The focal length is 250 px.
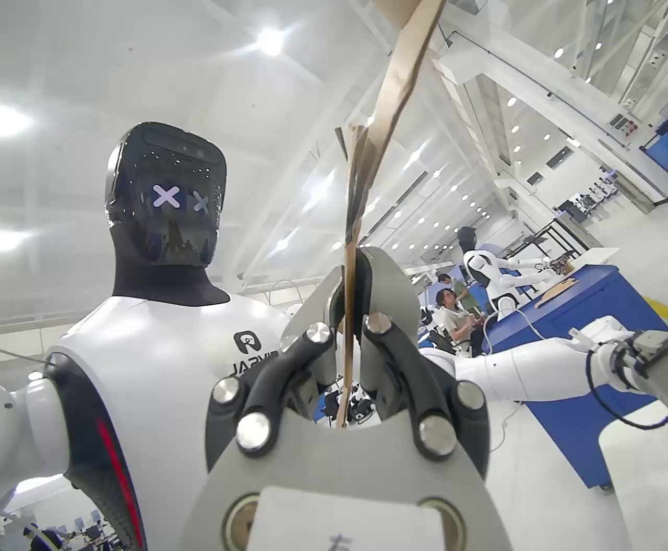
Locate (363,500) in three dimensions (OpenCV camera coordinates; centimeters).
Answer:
(0.5, 4.7, 4.8)

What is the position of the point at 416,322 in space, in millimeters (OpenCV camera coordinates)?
(31, 22, 95)

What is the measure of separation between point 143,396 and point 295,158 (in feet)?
14.18

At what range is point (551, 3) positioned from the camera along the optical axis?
321.3 centimetres

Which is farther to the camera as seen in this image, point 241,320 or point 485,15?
point 485,15

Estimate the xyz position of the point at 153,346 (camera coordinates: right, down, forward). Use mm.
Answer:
(-198, 89, 261)

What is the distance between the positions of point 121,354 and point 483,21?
510.8 centimetres

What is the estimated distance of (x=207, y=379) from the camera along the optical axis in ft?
0.83

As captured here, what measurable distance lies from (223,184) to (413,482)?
1.519ft

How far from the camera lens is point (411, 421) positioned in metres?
0.06

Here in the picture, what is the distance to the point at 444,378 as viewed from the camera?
0.08 m

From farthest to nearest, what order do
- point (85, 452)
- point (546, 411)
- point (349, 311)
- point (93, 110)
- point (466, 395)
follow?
point (93, 110), point (546, 411), point (85, 452), point (349, 311), point (466, 395)

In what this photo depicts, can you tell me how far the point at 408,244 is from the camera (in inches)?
286.72

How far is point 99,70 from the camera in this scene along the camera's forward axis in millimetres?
2358

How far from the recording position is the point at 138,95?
2.67 meters

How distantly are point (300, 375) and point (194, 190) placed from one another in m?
0.39

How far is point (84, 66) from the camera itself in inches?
89.17

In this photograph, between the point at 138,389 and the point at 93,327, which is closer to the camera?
the point at 138,389

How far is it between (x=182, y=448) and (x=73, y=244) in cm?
462.0

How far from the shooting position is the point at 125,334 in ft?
0.87

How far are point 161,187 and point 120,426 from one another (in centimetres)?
29.3

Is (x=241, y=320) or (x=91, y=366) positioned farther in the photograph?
(x=241, y=320)

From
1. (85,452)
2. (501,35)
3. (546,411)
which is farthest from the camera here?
(501,35)
